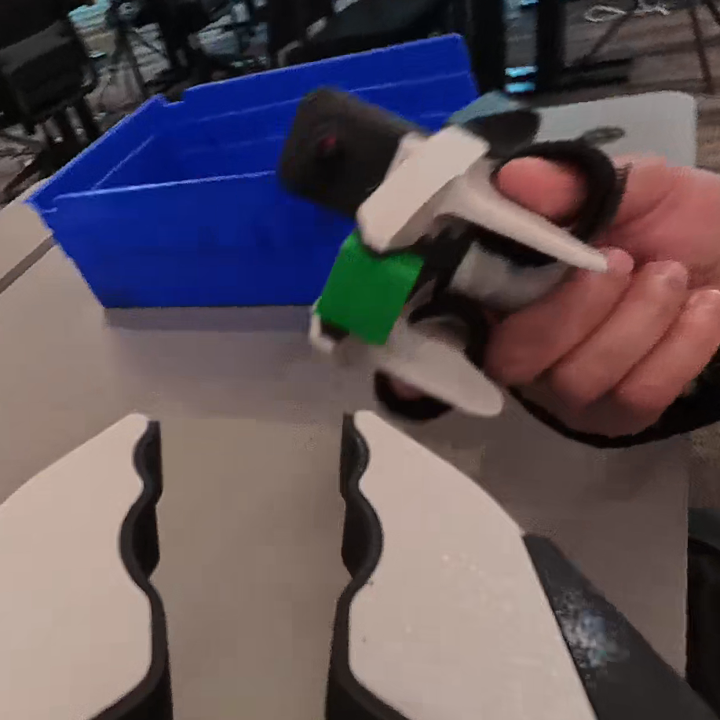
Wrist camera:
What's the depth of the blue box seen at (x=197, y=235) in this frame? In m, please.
0.446 meters
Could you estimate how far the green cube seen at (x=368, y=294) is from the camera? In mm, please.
164 millimeters
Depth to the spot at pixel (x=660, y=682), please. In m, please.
0.072 meters
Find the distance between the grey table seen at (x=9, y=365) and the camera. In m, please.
0.484 meters
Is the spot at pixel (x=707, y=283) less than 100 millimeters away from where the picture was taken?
Nope
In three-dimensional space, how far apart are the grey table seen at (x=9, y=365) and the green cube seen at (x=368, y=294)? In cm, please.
43.2 centimeters
